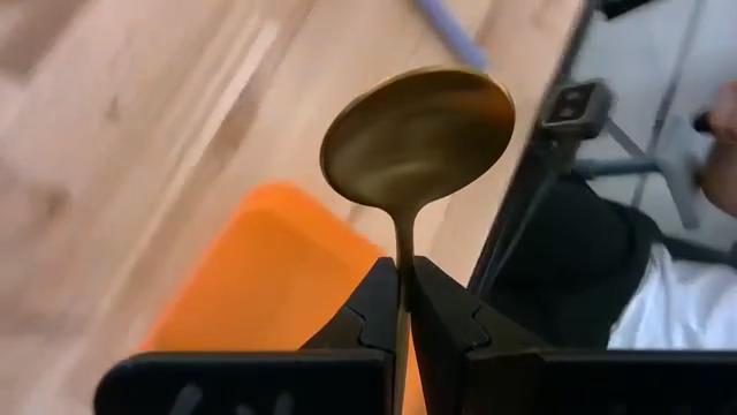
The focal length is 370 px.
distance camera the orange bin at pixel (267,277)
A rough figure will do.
10 inches.
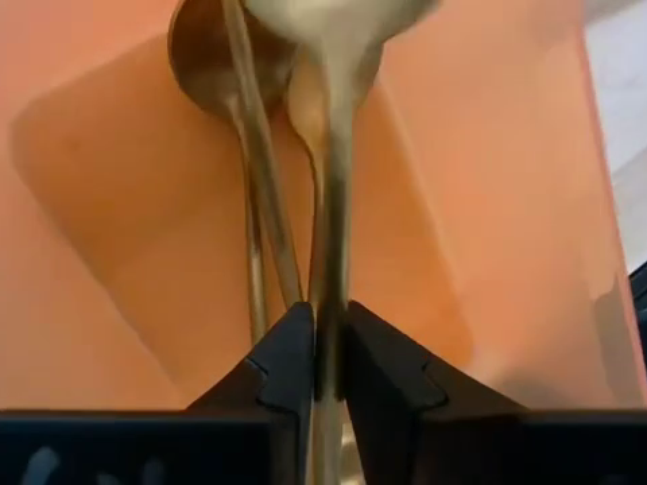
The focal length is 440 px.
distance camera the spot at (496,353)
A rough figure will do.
8 inches.
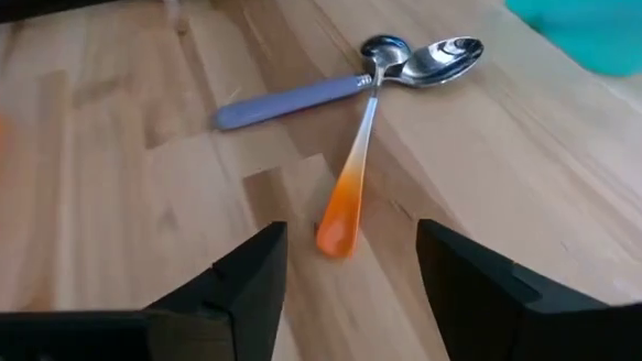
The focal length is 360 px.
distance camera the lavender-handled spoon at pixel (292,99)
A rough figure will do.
8 inches.
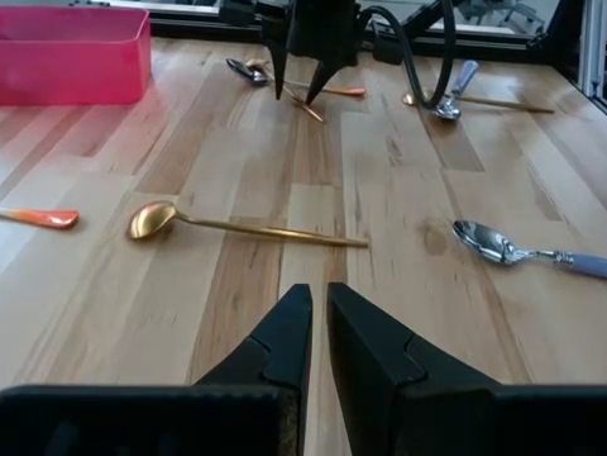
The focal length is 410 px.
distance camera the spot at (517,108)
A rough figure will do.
19 inches.
